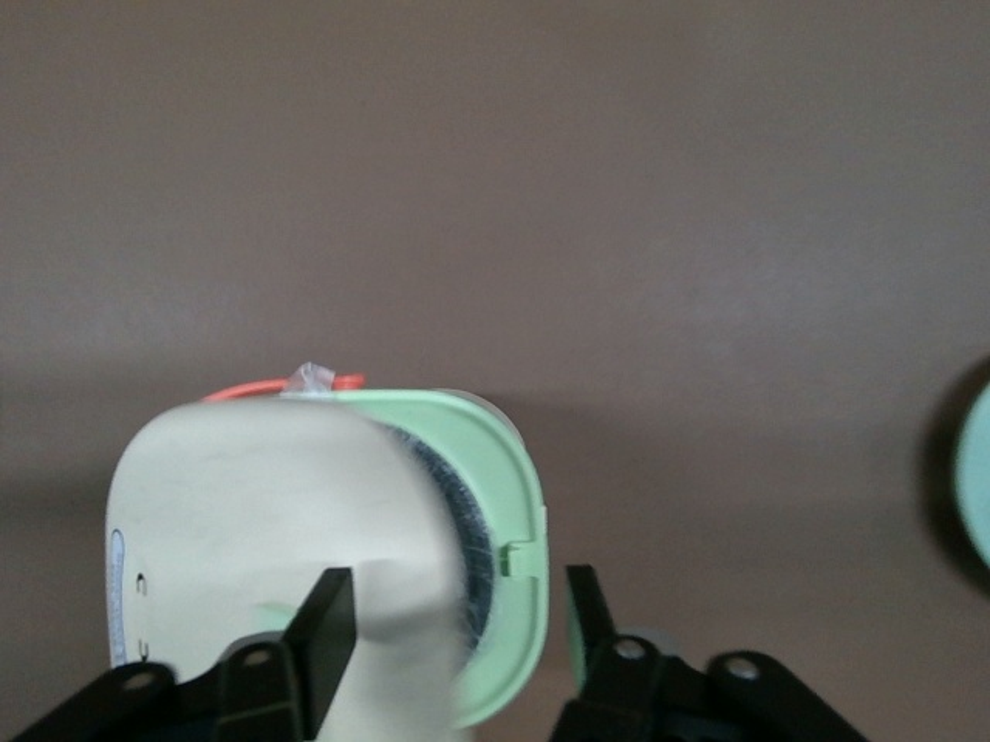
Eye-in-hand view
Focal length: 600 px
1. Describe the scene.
Black gripper fingers reach in from the bottom over a plain brownish surface. Near them is a rounded white and light green container with a dark speckled interior and an orange-red cord-like piece behind it. Part of a light teal rounded object shows at the right edge.
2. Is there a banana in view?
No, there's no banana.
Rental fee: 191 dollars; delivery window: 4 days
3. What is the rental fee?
The rental fee is 191 dollars.
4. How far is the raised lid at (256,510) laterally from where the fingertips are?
Left 2.5 inches
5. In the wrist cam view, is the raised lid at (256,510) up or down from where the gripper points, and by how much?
Up 0.4 inches
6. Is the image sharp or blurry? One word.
Blurry
